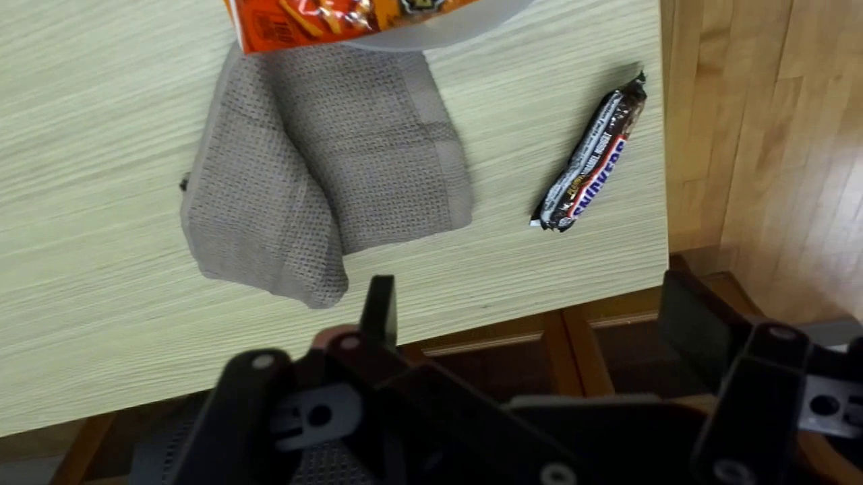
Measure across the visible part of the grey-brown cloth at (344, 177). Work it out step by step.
Actual size ≈ 19.7 cm
Opposite edges: (194, 163), (470, 190)
Apparent size = sqrt((470 - 194)^2 + (190 - 163)^2) = 277 px
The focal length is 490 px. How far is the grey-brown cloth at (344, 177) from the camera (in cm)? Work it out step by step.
Depth = focal length * actual size / apparent size = 490 * 19.7 / 277 = 34.8 cm
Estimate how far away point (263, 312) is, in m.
0.490
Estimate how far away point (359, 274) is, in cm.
45.6
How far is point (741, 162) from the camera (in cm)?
112.5
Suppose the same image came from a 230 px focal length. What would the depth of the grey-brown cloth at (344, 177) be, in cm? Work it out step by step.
Depth = focal length * actual size / apparent size = 230 * 19.7 / 277 = 16.4 cm
